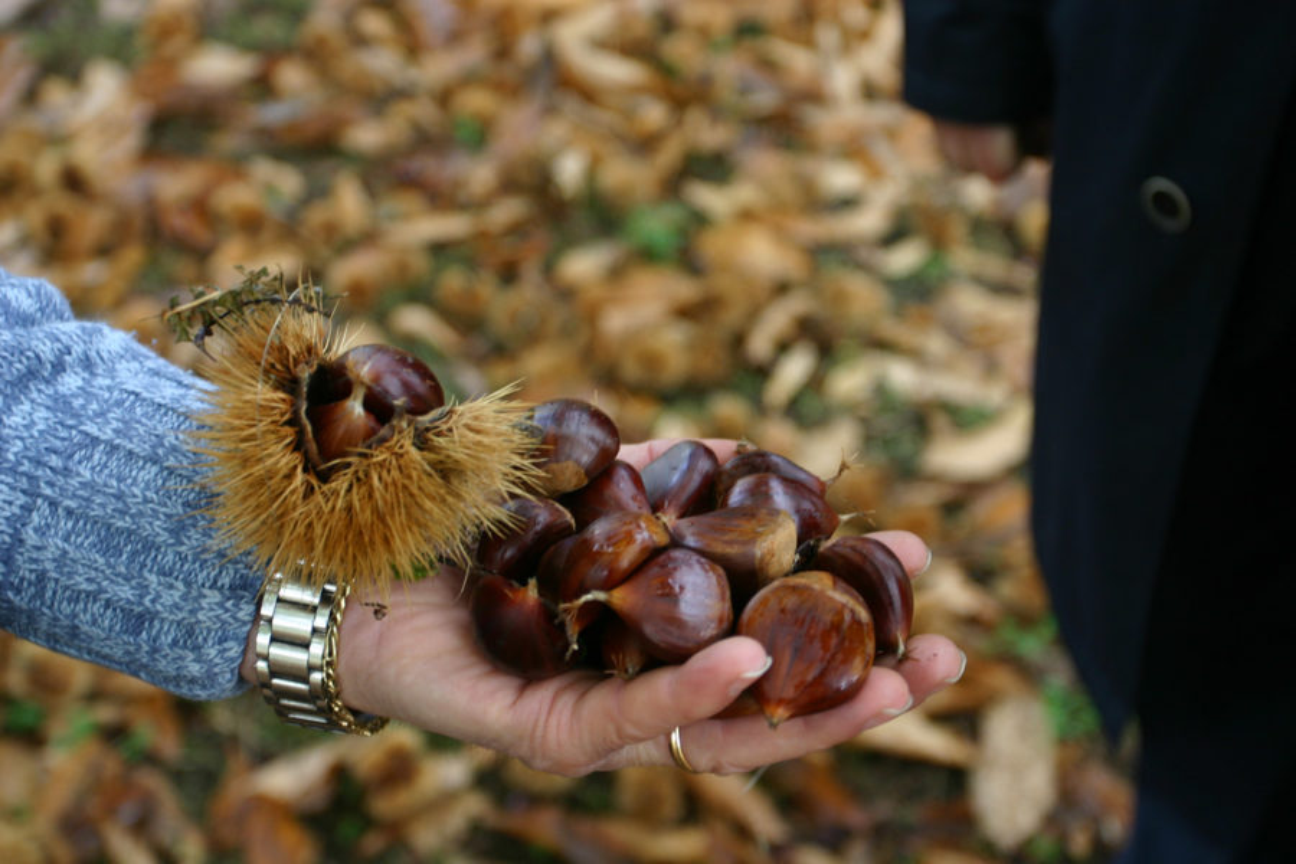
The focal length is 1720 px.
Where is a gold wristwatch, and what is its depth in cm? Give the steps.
Pixel: (304, 655)
Endpoints: (281, 573), (327, 730)
Span in pixels = √((327 − 281)² + (730 − 573)²) = 164 px
Actual span ≈ 4.6 cm
Distance = focal length × actual span ÷ span in pixels = 1720 × 4.6 ÷ 164 = 48.2 cm
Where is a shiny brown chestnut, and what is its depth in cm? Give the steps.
Pixel: (667, 604)
Endpoints: (559, 608), (732, 602)
Span in pixels = √((732 − 559)² + (608 − 602)²) = 173 px
Actual span ≈ 4.5 cm
Distance = focal length × actual span ÷ span in pixels = 1720 × 4.5 ÷ 173 = 44.7 cm
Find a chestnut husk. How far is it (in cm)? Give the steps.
Pixel: (360, 488)
Endpoints: (199, 370), (490, 529)
Span in pixels = √((490 − 199)² + (529 − 370)²) = 332 px
Actual span ≈ 8.8 cm
Distance = focal length × actual span ÷ span in pixels = 1720 × 8.8 ÷ 332 = 45.6 cm
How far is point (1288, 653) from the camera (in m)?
0.59
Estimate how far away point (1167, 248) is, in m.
0.55
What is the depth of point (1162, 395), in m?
0.57
